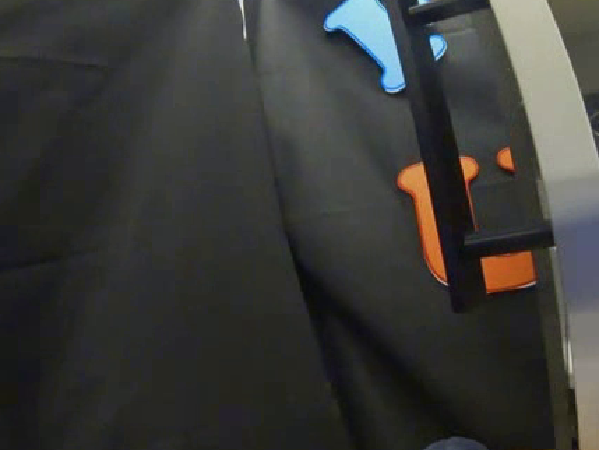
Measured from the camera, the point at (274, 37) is 95.7 cm away.
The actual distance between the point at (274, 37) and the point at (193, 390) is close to 83.9 cm.
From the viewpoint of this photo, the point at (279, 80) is 93.0 cm away.
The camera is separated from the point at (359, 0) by 90.4 cm.
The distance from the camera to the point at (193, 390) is 65.4 cm.
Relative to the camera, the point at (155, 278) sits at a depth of 67.1 cm.
